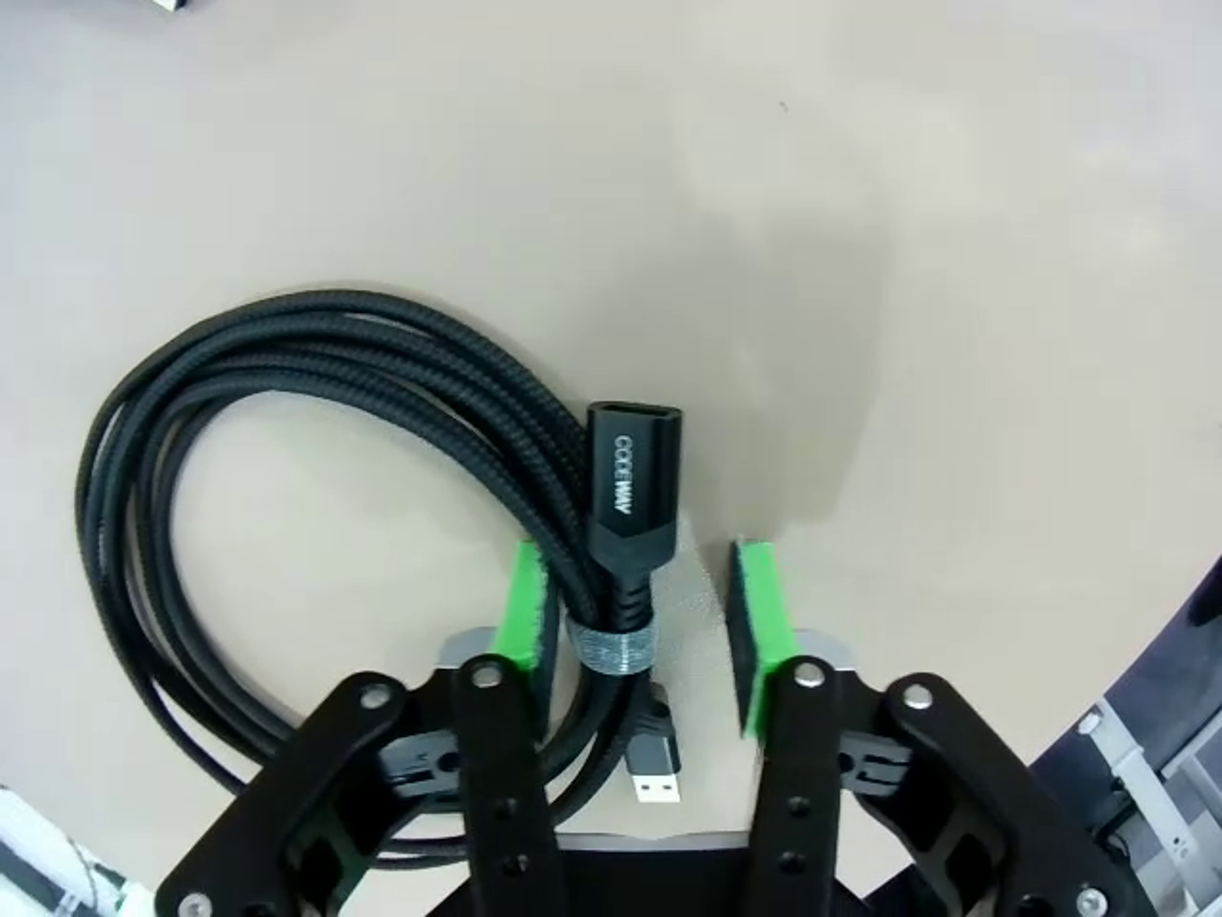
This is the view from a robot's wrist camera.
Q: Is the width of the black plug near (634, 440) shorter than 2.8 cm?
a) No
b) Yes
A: b
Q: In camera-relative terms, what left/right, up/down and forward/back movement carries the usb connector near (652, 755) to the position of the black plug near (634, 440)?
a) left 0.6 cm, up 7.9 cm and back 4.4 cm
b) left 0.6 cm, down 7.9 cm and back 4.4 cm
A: a
